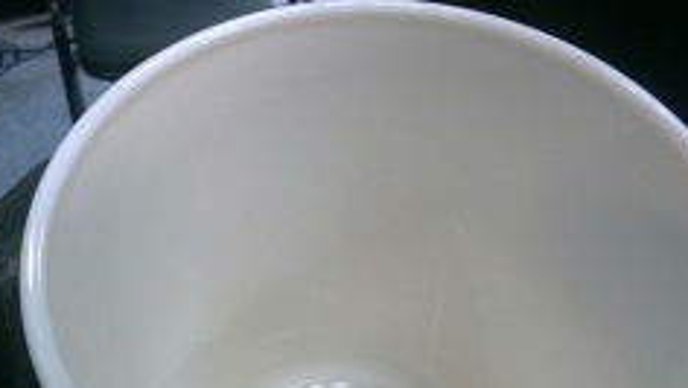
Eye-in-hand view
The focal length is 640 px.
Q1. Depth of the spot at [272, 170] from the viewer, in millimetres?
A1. Roughly 94 millimetres from the viewpoint.

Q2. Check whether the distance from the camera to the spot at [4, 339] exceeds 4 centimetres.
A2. Yes.

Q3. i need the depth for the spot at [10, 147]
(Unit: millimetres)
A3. Roughly 1465 millimetres.

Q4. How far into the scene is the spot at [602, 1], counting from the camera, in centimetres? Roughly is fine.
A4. The camera is 124 centimetres from the spot at [602, 1].

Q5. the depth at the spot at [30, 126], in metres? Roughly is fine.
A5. It's 1.53 metres away.

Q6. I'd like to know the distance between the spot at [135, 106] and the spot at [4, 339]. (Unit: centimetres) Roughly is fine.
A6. Around 3 centimetres, point to point.

